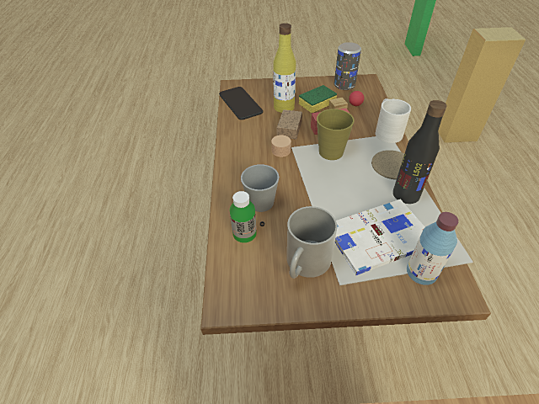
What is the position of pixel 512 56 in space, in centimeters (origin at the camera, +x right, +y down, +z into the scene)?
(113.3, -67.7, 177.2)

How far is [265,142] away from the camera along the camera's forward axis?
0.991 metres

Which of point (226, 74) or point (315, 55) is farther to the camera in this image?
point (315, 55)

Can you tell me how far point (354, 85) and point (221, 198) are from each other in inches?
23.25

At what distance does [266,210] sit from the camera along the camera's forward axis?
827 millimetres

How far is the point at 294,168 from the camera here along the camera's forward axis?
92.0 cm

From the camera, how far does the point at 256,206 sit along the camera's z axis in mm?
811

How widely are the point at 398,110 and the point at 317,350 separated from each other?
2.839ft

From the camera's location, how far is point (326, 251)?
66.0 cm

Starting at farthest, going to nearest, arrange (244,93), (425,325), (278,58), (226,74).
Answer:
(226,74) → (425,325) → (244,93) → (278,58)

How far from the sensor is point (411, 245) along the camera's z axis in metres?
0.740

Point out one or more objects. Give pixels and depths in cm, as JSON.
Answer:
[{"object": "can", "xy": [347, 66], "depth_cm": 109.7}]

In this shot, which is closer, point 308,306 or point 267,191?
point 308,306

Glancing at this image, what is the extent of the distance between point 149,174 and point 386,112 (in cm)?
141.1

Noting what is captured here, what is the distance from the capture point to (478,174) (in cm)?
195.5

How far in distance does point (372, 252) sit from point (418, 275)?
0.091 metres

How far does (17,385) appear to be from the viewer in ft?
4.224

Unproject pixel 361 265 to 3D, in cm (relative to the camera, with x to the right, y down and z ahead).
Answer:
(17.2, 11.9, 71.0)
